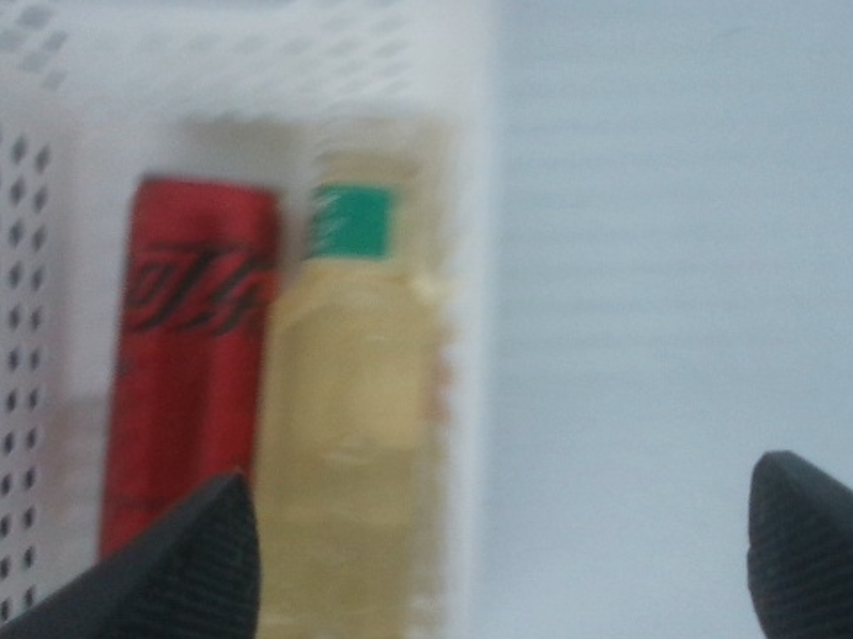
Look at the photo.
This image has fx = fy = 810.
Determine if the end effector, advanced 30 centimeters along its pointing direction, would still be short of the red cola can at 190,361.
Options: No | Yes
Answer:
No
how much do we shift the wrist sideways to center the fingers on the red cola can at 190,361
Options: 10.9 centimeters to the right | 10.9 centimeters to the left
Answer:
10.9 centimeters to the left
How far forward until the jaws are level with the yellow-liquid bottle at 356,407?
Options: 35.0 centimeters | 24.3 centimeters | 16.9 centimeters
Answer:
16.9 centimeters
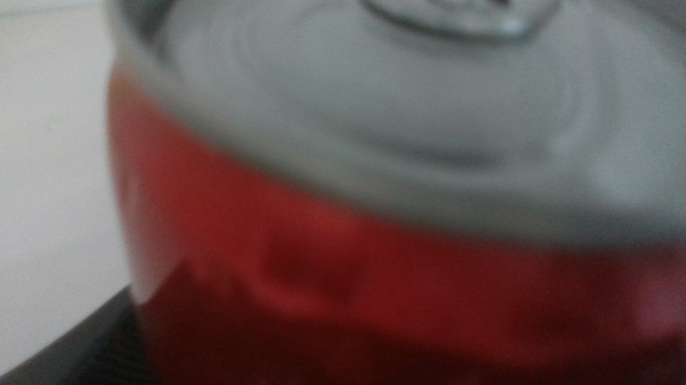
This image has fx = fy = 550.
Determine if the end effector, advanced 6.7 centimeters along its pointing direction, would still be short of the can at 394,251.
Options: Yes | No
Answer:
Yes
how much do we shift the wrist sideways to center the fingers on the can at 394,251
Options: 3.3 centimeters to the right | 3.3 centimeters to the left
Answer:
3.3 centimeters to the right
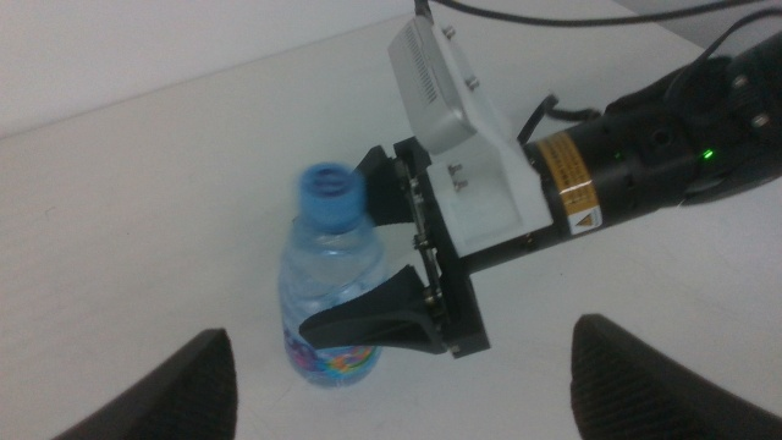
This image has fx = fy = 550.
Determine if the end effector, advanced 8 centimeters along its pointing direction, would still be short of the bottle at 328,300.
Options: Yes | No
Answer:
Yes
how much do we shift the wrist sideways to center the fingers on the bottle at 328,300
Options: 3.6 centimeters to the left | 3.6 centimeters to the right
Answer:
3.6 centimeters to the left
